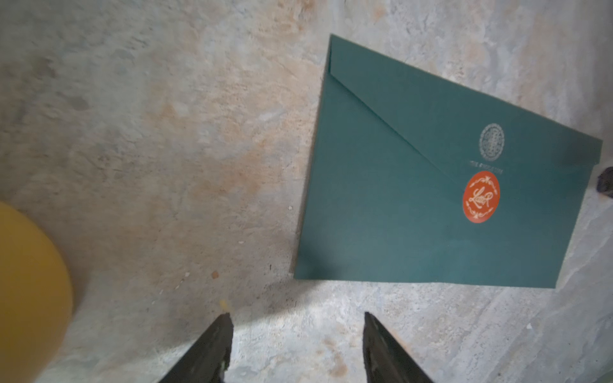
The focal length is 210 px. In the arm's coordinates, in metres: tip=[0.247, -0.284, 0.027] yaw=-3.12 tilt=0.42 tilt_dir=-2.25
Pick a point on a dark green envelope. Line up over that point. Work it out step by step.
Dark green envelope: pixel (405, 141)
Spot straight below the gripper: (289, 297)
Offset right in the picture ≈ 0.064 m
Offset up in the picture ≈ 0.076 m
Picture right, in the arm's axes = (cos(yaw), sin(yaw)) = (cos(-3.12), sin(-3.12)) = (-1.000, -0.022)
Picture up, in the arm's axes = (-sin(yaw), cos(yaw)) = (0.022, -1.000)
Move = offset right × picture right + offset up × picture up = 0.064 × (-1.000, -0.022) + 0.076 × (0.022, -1.000) = (-0.062, -0.077) m
New position = tip + move = (0.247, -0.284) + (-0.062, -0.077) = (0.185, -0.361) m
Distance to move = √((-0.062)² + (-0.077)²) = 0.099 m
Lined up to begin with (within 0.02 m)? 0.099 ≥ 0.02, so no
